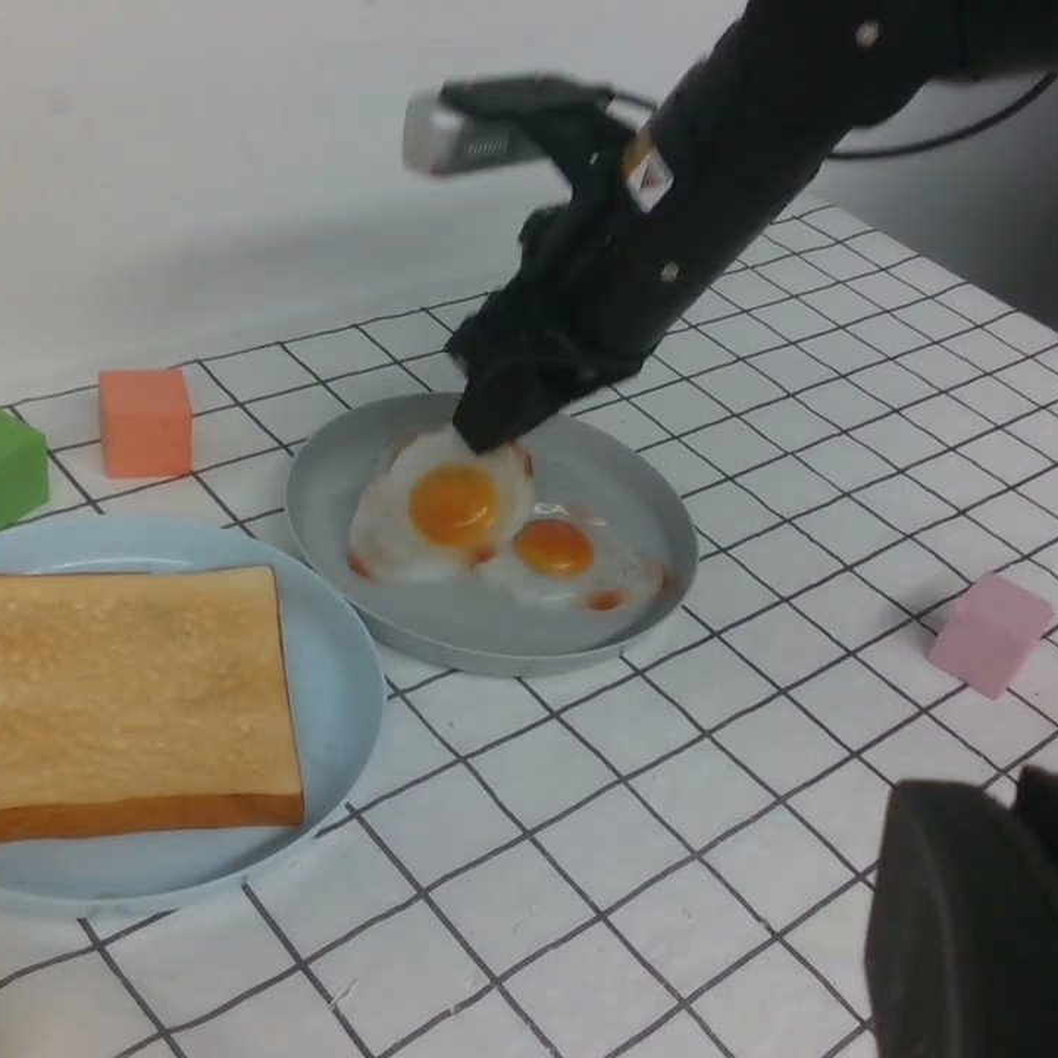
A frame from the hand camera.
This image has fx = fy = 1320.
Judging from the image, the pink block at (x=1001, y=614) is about 5 cm long.
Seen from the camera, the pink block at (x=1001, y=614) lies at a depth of 61 cm.
